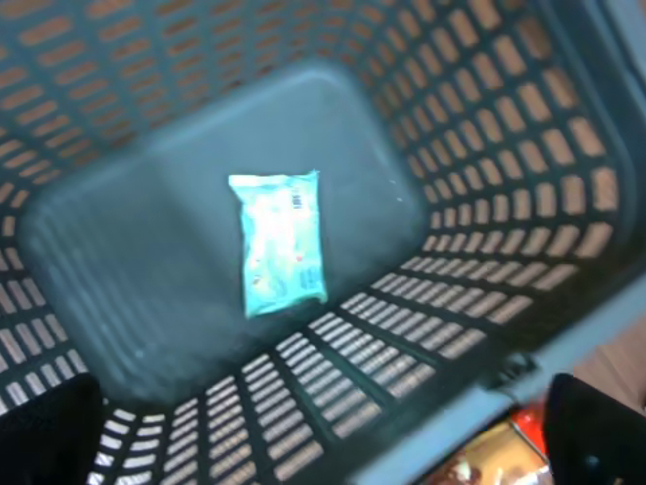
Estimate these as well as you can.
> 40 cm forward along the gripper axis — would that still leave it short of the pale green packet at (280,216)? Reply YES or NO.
NO
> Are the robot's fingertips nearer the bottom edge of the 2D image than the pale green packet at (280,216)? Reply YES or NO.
YES
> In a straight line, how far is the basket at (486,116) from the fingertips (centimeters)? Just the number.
29.8
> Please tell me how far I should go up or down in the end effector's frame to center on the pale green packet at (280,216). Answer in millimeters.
down 94
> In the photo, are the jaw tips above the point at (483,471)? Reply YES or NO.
YES
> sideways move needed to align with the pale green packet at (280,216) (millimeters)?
left 35
